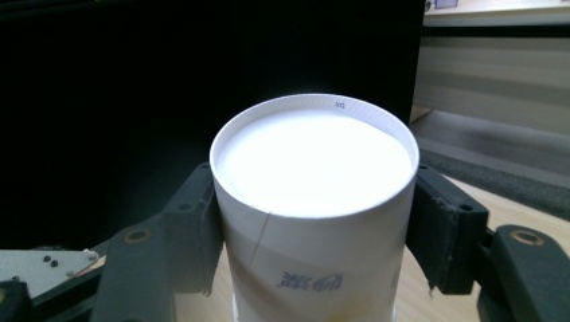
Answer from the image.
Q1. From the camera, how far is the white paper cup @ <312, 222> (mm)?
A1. 62 mm.

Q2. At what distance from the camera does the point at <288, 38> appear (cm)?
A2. 76.4 cm.

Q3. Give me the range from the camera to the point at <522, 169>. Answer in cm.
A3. 141.6 cm.

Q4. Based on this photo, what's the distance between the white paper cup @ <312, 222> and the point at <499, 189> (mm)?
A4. 1619 mm.

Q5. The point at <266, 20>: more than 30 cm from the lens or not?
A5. Yes.

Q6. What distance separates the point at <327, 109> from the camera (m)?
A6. 0.099 m.

